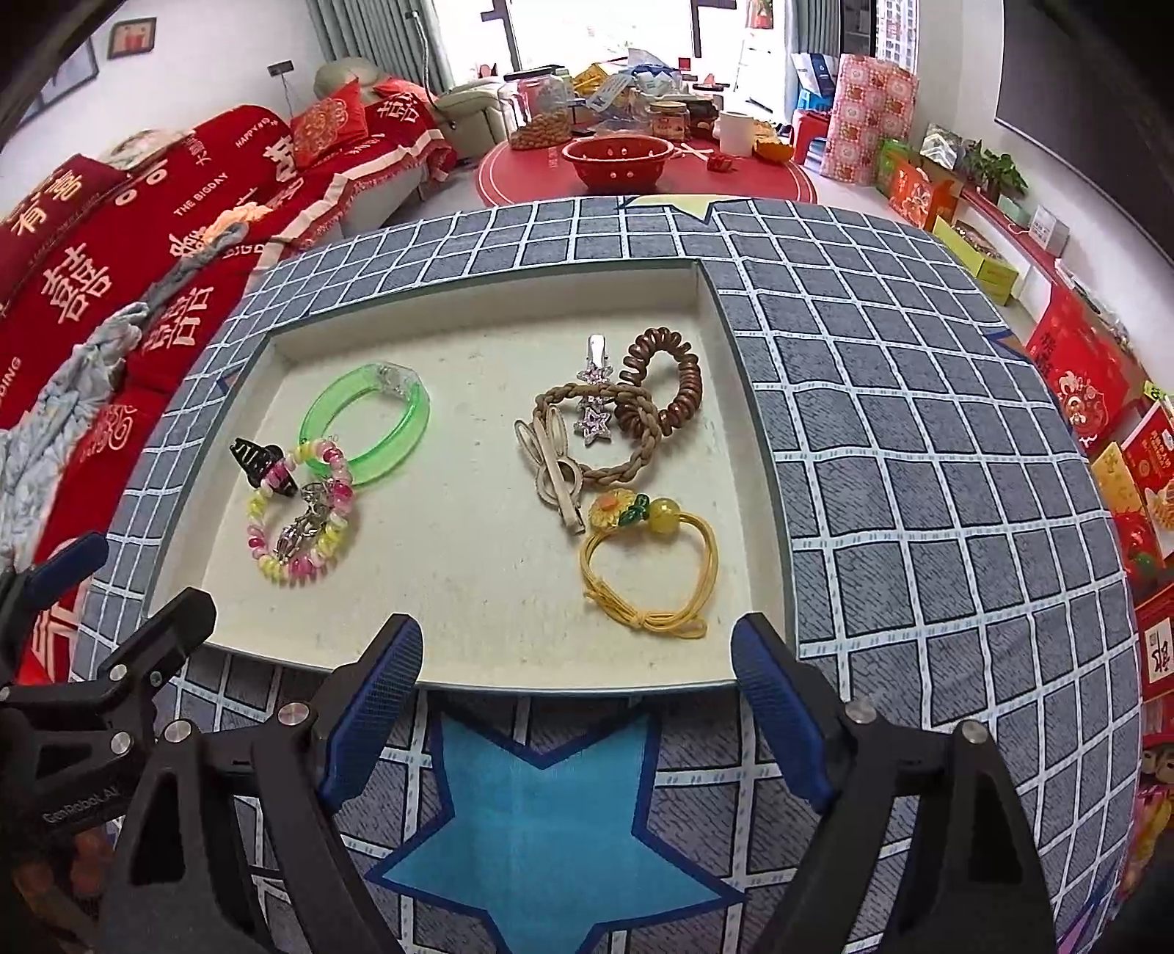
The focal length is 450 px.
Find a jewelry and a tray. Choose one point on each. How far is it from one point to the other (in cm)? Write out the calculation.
Jewelry: at (617, 508), depth ≈ 17.0 cm
Tray: at (454, 541), depth ≈ 18.2 cm
Offset across the image ≈ 6.7 cm
Depth offset = 18.2 - 17.0 = 1.2 cm
Total distance = √(offset across the image² + depth offset²) = √(6.7² + 1.2²) = 6.8 cm
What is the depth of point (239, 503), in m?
0.215
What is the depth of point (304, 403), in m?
0.248
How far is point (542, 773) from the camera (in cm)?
13.5
